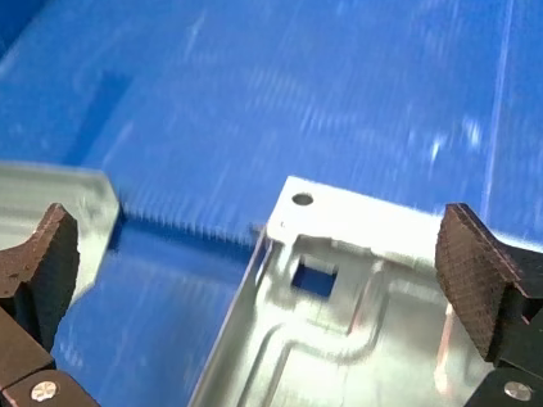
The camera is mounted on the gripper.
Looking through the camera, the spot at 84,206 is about 9.1 inches away.
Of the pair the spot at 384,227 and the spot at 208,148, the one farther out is the spot at 208,148.
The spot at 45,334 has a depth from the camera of 4.6 inches.
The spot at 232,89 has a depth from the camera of 10.8 inches.
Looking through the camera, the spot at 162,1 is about 12.5 inches away.
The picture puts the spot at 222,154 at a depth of 9.9 inches.
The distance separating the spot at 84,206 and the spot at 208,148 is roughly 2.4 inches.
